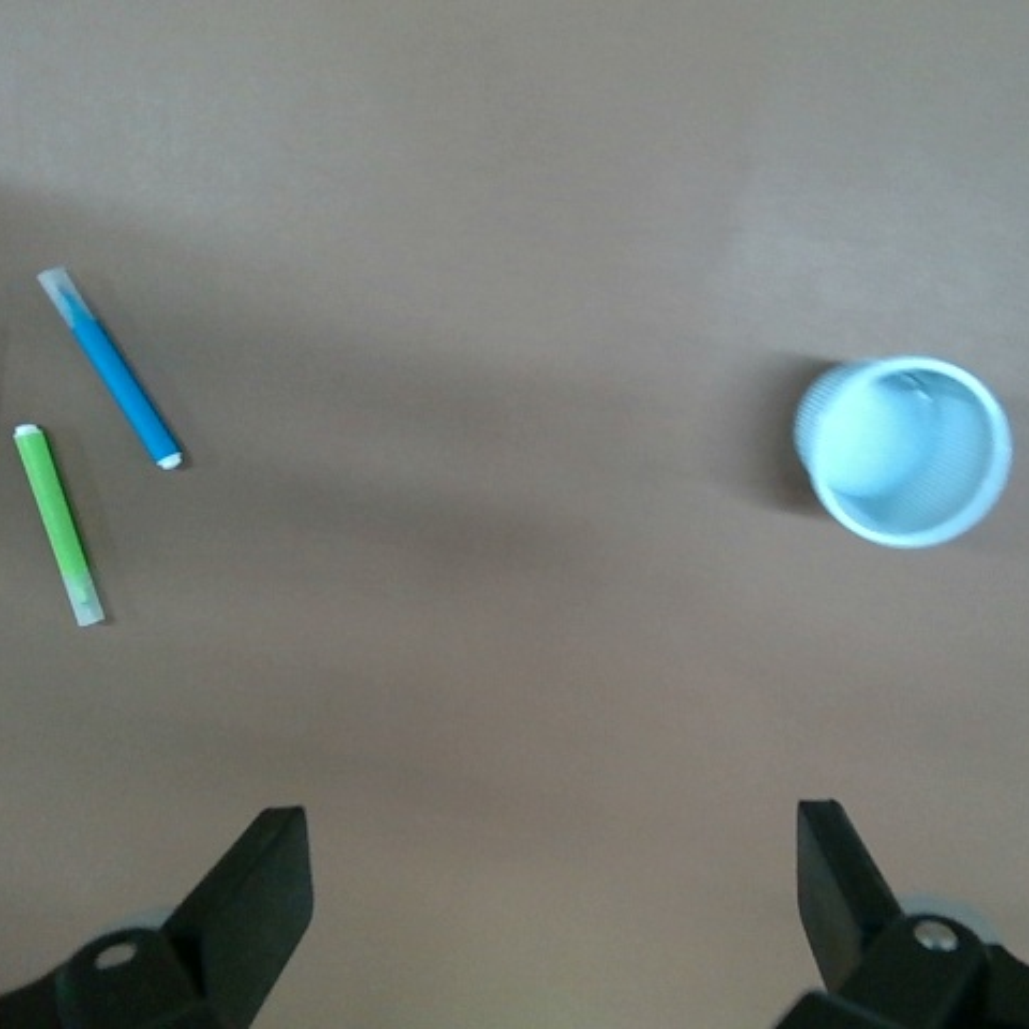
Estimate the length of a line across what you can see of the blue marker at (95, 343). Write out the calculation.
True span ~ 13.1 cm
Opposite edges: (49, 270), (174, 466)
Apparent span = sqrt((174 - 49)**2 + (466 - 270)**2) = 232 px
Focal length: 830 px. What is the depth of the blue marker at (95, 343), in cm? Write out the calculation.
Distance = focal length * true span / apparent span = 830 * 13.1 / 232 = 46.9 cm
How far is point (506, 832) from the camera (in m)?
0.559
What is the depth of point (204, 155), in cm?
47.1
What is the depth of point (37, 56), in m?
0.465
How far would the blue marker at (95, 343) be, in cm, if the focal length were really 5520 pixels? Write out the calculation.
Distance = focal length * true span / apparent span = 5520 * 13.1 / 232 = 311.7 cm
